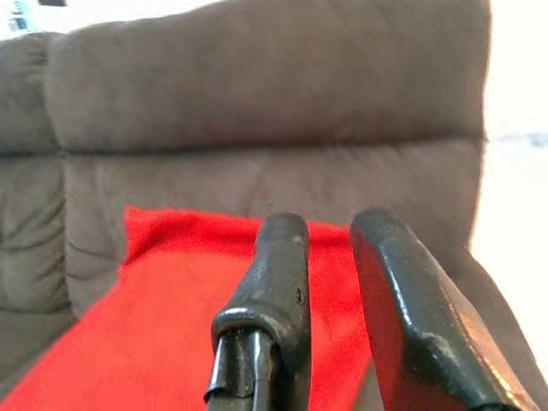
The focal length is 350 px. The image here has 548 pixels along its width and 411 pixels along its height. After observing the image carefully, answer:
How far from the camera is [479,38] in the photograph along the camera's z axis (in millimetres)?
380

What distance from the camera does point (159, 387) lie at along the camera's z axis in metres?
0.334

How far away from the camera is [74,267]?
62.9cm

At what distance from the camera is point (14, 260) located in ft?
2.197

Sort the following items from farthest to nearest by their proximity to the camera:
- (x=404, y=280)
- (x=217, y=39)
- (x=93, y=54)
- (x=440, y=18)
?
(x=93, y=54) → (x=217, y=39) → (x=440, y=18) → (x=404, y=280)

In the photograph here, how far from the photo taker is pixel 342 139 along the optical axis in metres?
0.442

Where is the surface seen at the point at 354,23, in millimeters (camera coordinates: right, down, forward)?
(96, -205, 392)

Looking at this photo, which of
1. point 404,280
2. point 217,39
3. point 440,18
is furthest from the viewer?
point 217,39

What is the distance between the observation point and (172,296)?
42.1 cm

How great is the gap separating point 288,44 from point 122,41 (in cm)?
25.4

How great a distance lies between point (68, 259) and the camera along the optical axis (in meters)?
0.634

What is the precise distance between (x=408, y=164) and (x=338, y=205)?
9.9cm

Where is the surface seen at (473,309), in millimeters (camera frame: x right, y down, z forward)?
(37, 19, 62)

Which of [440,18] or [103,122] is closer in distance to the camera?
[440,18]

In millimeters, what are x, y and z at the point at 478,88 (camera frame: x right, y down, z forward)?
(241, -132, 396)

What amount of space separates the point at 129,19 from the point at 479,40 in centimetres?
47.0

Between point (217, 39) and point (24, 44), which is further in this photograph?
point (24, 44)

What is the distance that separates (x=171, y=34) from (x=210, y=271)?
0.323 meters

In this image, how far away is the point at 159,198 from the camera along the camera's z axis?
0.536 meters

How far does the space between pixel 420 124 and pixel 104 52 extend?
1.510 ft

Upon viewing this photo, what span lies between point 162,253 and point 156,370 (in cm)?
17.7

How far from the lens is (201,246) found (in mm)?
478

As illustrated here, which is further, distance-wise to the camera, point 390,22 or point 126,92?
point 126,92
